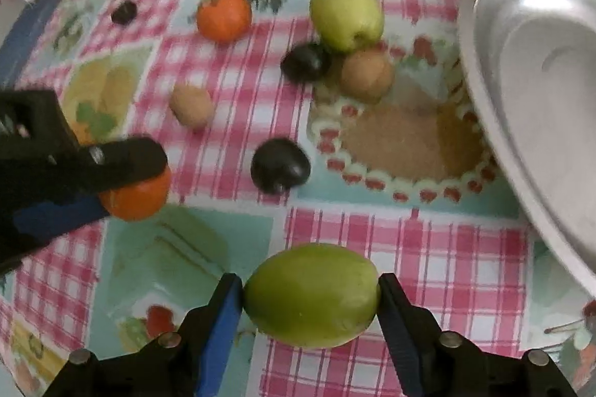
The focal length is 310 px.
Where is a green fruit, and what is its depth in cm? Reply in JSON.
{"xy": [311, 295], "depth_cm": 9.9}
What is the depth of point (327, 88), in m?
0.165
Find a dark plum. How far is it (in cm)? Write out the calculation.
Location: (280, 166)
Opposite edges: (251, 178), (305, 153)
Apparent size = sqrt((305 - 251)**2 + (178 - 153)**2) = 60 px
True size ~ 2.8 cm
Distance from the camera = focal length * true size / apparent size = 310 * 2.8 / 60 = 14.5 cm
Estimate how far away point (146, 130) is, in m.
0.185
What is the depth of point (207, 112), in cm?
16.6
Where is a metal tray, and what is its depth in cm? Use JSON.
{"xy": [501, 19], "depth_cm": 14.2}
